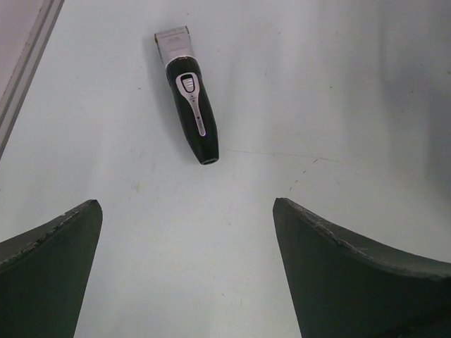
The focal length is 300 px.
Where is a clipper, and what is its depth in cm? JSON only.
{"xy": [173, 41], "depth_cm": 36.6}
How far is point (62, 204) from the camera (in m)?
0.339
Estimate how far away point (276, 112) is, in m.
0.364
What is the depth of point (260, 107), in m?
0.367
